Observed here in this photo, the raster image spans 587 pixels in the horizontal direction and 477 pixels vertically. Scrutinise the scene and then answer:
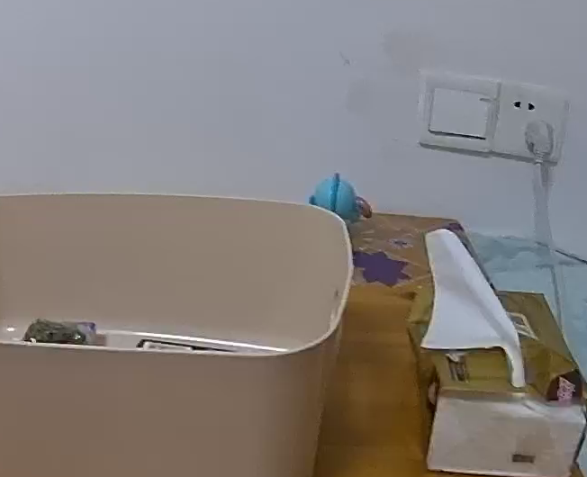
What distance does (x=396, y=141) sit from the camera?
0.770 metres

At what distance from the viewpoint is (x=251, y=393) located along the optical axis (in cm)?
29.1

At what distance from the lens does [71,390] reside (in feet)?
0.962

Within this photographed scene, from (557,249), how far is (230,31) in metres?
0.474

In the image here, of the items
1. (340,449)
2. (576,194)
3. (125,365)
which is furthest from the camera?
(576,194)

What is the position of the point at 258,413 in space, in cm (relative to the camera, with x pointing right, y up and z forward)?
(-1.6, -7.9, 29.7)

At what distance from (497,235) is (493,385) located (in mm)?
468

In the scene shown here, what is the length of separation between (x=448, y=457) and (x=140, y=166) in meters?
0.529

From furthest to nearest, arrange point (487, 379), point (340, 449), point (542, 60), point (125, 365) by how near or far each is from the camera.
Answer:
point (542, 60), point (340, 449), point (487, 379), point (125, 365)

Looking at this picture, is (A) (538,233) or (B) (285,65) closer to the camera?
(B) (285,65)

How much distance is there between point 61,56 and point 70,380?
21.37 inches

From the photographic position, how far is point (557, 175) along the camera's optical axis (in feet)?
2.563

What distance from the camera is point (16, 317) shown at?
505 millimetres

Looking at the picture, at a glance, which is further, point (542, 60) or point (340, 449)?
point (542, 60)

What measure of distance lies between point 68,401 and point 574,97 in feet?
2.213

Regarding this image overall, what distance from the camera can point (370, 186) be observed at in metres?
0.789

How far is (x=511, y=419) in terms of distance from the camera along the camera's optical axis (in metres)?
0.368

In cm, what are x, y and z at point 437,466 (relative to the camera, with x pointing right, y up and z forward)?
(8.9, -13.5, 38.5)

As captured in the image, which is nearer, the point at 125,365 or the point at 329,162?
the point at 125,365

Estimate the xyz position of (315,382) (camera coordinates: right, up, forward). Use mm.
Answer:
(10, -67, 306)

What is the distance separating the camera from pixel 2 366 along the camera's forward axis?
0.952 feet

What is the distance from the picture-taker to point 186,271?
486 millimetres

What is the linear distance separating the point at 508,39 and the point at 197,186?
40.0 cm
